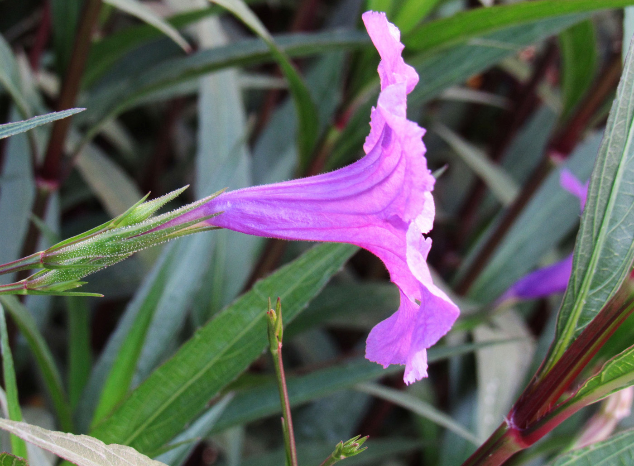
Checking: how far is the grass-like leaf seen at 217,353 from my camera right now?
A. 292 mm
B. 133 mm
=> B.
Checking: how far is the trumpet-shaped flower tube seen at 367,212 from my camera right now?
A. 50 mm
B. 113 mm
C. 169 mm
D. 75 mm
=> B.
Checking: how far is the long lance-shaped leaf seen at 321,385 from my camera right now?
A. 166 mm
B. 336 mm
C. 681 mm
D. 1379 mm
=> A.
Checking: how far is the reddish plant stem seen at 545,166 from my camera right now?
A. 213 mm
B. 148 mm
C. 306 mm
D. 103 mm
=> A.
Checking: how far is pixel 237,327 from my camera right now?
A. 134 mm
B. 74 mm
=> A.
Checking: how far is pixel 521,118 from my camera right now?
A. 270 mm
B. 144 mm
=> A.
